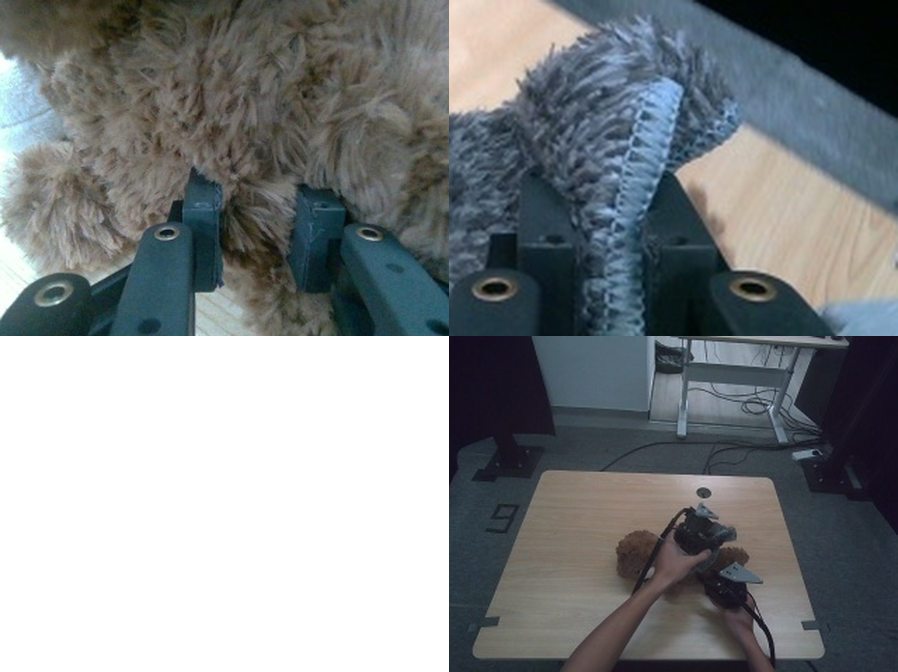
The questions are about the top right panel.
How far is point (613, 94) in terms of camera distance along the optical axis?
0.104m

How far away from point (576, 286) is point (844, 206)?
318mm

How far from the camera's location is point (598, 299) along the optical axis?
0.290 feet

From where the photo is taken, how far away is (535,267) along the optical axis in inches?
3.28

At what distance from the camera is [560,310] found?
85mm

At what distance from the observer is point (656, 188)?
0.343 ft

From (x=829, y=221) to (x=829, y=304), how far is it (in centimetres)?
6.0

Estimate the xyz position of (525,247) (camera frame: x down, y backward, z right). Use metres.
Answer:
(0.012, -0.083, -0.023)

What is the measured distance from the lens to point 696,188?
0.348 meters

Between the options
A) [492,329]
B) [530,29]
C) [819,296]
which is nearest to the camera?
[492,329]

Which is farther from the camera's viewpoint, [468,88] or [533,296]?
[468,88]

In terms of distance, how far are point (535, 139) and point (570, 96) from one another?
0.013 m

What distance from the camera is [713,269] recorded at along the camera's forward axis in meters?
0.087

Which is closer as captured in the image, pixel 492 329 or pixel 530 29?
pixel 492 329

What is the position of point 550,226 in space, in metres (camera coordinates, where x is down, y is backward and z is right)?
(0.010, -0.090, -0.021)

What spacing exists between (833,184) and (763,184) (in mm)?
53

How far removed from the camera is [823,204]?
37.7cm

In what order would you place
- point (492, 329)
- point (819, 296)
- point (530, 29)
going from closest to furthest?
point (492, 329) → point (819, 296) → point (530, 29)

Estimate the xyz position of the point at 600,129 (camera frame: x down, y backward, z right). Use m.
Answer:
(-0.007, -0.102, -0.014)

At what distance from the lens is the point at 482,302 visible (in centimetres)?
7.0

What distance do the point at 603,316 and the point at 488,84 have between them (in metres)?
0.289

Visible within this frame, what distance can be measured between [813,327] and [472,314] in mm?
44

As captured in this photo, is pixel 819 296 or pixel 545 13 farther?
pixel 545 13
